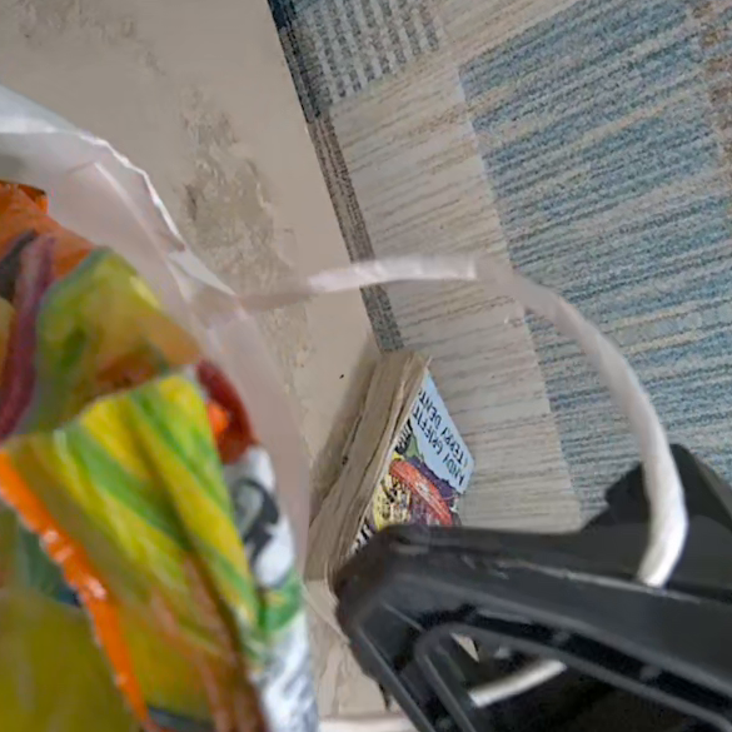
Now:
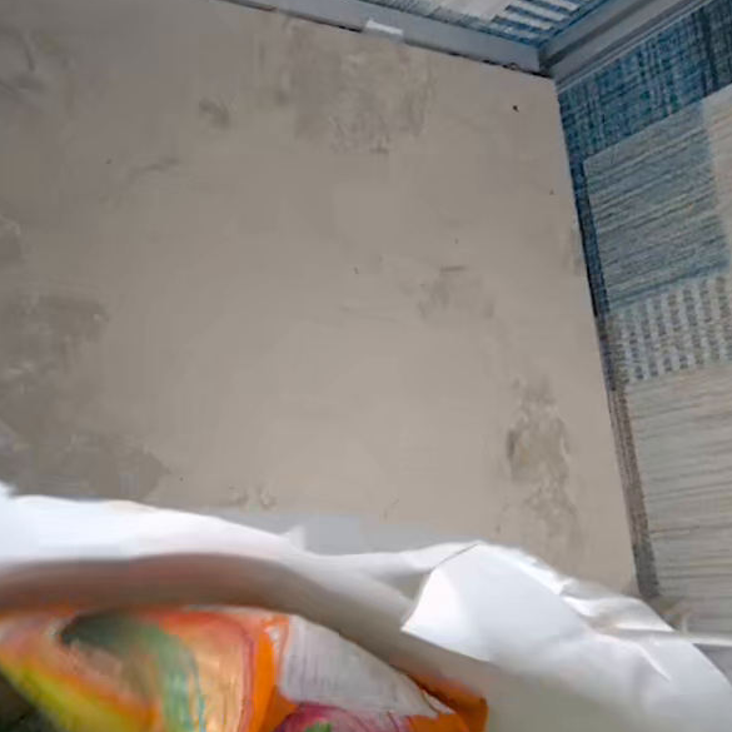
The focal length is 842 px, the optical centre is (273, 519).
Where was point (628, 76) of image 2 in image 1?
out of view
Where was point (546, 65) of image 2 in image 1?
out of view
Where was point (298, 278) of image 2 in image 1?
out of view
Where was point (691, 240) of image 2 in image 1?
out of view
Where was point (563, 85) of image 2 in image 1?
out of view
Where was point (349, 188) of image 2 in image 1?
out of view
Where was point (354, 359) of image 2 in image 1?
out of view
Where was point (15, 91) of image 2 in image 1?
out of view
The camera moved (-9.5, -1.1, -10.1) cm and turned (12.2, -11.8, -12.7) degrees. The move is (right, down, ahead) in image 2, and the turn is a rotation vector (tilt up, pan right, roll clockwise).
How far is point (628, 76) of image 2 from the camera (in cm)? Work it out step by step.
Match in image 1: out of view, so can't triangulate
Depth ≈ 73.1 cm
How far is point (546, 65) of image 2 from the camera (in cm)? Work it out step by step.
Match in image 1: out of view, so can't triangulate
Depth ≈ 74.8 cm
